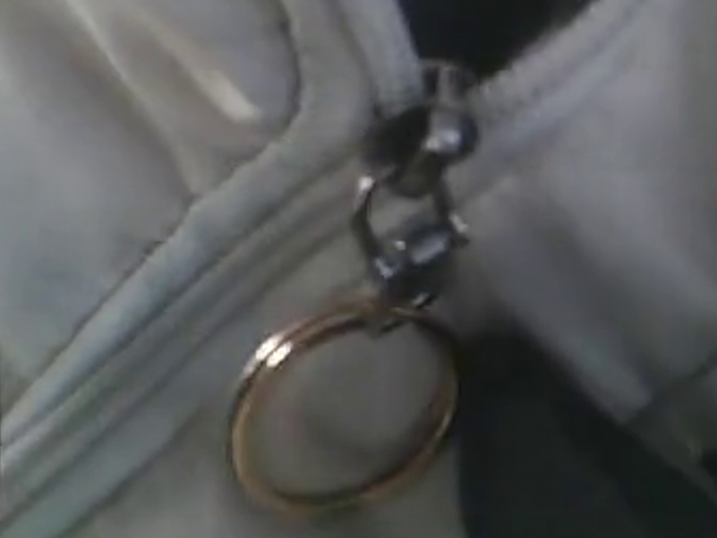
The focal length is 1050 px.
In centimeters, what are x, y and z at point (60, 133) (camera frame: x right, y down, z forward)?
(-3.3, -1.5, 11.5)

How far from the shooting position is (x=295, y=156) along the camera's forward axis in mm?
101

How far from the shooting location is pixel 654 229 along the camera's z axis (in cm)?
10.4

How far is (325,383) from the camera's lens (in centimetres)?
11.3

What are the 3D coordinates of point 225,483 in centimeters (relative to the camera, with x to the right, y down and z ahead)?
(-1.5, 2.4, 12.1)

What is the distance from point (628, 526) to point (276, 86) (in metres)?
0.048

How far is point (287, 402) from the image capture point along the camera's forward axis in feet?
0.375

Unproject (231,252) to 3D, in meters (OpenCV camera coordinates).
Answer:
(-0.013, -0.002, 0.105)

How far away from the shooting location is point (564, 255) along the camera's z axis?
0.105 m

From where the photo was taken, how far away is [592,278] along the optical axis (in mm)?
106

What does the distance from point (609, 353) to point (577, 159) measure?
0.021m

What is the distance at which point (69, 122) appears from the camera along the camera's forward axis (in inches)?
4.50

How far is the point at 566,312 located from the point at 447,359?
0.013m

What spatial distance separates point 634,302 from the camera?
0.350 ft

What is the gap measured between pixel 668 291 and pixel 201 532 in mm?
57

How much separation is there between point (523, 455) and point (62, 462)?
50 millimetres

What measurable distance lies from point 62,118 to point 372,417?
0.154 ft

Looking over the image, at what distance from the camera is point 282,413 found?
0.378ft
